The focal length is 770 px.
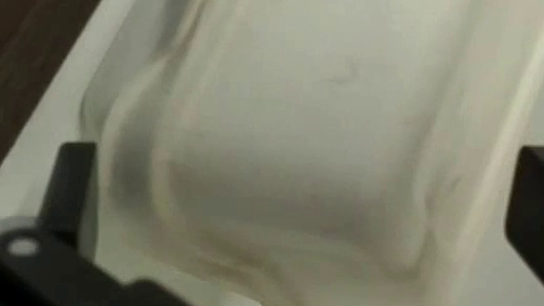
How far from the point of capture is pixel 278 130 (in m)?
0.164

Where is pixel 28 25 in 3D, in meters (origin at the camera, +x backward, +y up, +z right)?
(-0.187, 0.032, -0.062)

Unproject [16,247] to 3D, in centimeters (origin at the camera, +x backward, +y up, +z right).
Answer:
(-11.1, -1.4, -3.8)

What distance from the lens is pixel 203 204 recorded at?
167mm

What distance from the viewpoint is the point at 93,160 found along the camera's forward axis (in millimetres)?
144

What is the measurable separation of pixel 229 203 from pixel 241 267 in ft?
0.062

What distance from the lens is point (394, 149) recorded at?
0.533 feet

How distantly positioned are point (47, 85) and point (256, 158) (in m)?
0.054

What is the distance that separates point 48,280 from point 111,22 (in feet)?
0.310

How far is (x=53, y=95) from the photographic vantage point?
0.178 m

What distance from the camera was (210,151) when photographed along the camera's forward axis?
0.540 feet

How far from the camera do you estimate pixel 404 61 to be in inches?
6.53

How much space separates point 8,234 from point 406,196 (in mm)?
83

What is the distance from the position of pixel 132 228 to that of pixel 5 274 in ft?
0.224

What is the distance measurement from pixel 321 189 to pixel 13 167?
2.78 inches

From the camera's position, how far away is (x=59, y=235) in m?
0.122

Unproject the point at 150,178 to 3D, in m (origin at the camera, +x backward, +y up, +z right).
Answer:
(-0.167, -0.006, -0.027)

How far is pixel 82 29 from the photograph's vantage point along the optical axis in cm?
18.1
